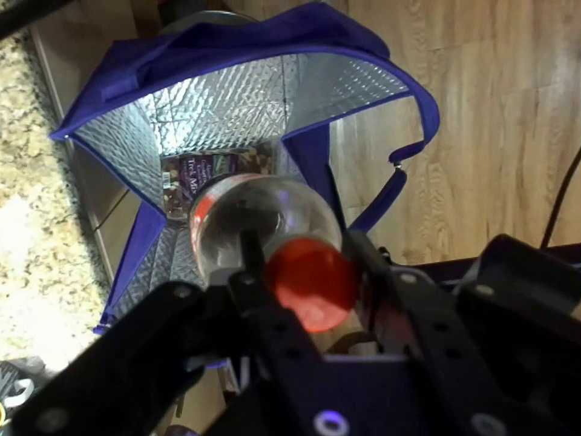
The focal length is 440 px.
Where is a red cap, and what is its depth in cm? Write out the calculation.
Position in the image: (311, 276)
Endpoints: (280, 246), (347, 315)
Size in the image = sqrt((347 - 280)^2 + (315 - 246)^2) = 96 px
True size ≈ 3.2 cm
Depth = focal length * true size / size in the image = 440 * 3.2 / 96 = 14.7 cm
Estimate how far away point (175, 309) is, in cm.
11.2
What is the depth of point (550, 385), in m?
0.103
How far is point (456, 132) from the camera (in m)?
1.378
